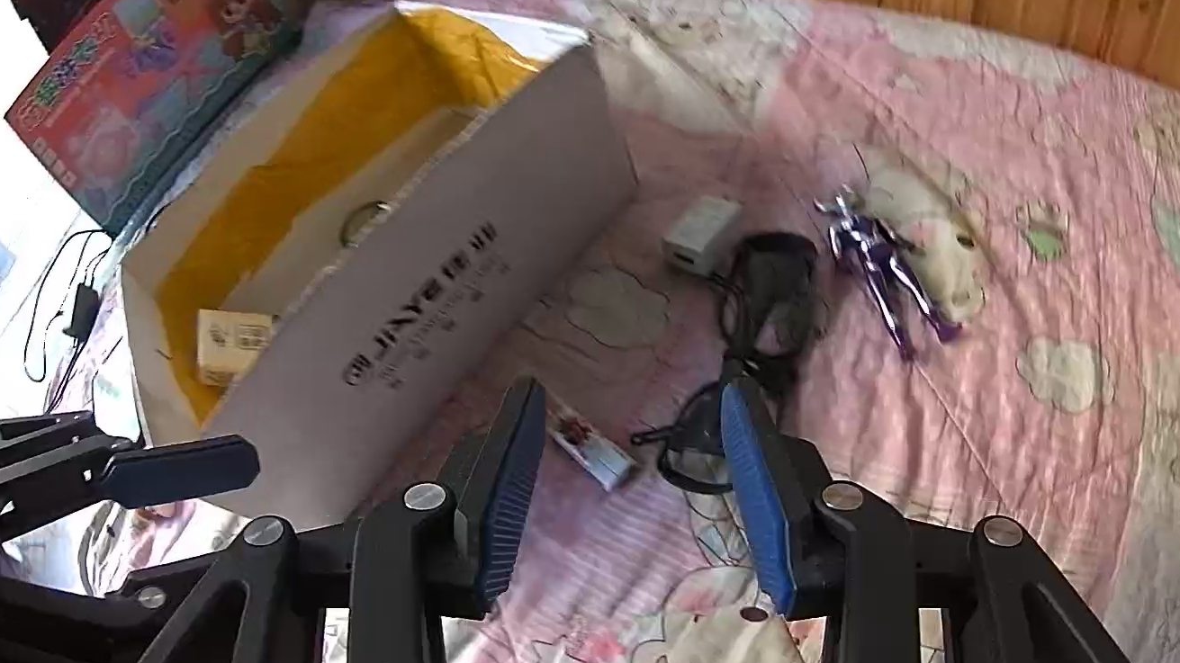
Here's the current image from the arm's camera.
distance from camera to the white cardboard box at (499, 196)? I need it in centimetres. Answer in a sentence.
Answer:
The camera sees the white cardboard box at (499, 196) at a depth of 26.4 centimetres.
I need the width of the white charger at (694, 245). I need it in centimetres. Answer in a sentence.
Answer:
The estimated width of the white charger at (694, 245) is 3.4 centimetres.
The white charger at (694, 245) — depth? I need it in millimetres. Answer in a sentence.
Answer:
From the lens, the white charger at (694, 245) is about 308 millimetres away.
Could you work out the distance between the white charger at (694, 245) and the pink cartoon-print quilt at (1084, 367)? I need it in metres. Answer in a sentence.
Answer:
The distance of the white charger at (694, 245) from the pink cartoon-print quilt at (1084, 367) is about 0.235 metres.
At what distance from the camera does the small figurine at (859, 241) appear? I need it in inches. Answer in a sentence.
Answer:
Seen from the camera, the small figurine at (859, 241) lies at a depth of 11.5 inches.
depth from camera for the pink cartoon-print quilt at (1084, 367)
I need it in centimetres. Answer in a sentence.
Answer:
In this image, the depth of the pink cartoon-print quilt at (1084, 367) is roughly 21.9 centimetres.
